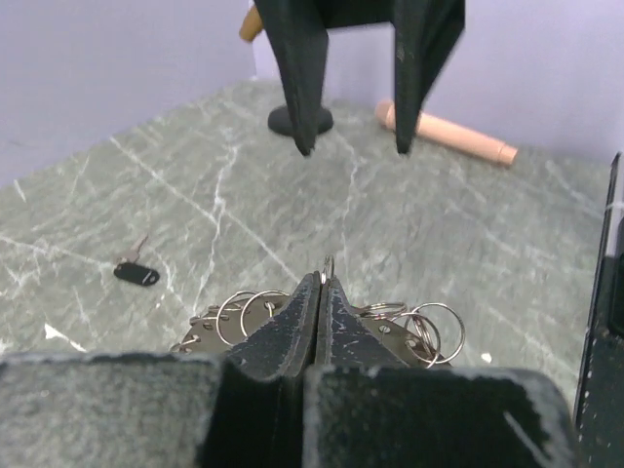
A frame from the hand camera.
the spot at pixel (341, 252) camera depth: 0.463 metres.
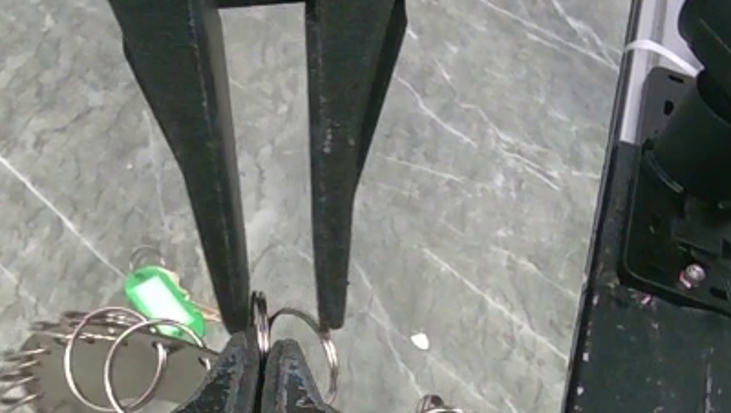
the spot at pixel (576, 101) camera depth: 0.538 metres.
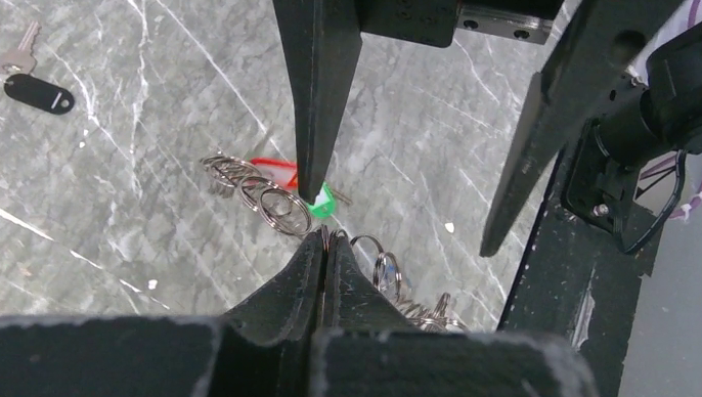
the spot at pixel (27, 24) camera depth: 0.352 metres.
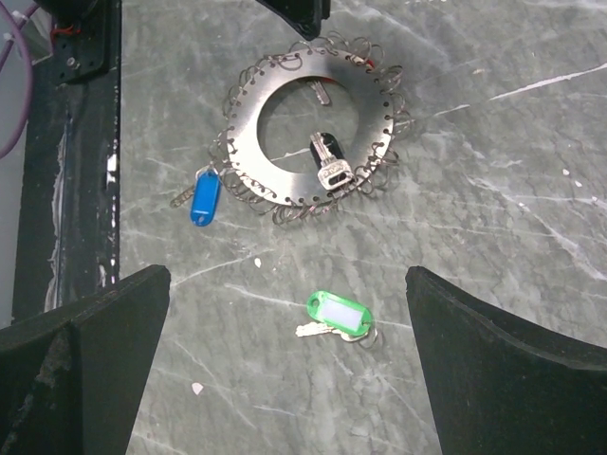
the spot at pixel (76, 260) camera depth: 0.380 metres.
